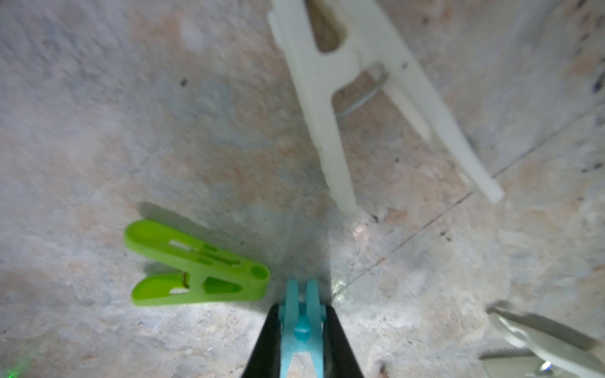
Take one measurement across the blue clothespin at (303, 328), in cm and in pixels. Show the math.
True size ≈ 1.5 cm
Edge pixels: (282, 328), (322, 328)
Size in the image = 322 - 282 = 40 px
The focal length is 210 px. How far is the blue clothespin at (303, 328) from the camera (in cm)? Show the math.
Depth = focal length · true size / size in the image = 210 · 1.5 / 40 = 7.9 cm
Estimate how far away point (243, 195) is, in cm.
7.2
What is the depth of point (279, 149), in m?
0.065
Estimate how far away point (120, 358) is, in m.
0.110
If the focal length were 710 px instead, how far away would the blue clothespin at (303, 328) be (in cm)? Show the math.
Depth = focal length · true size / size in the image = 710 · 1.5 / 40 = 26.6 cm
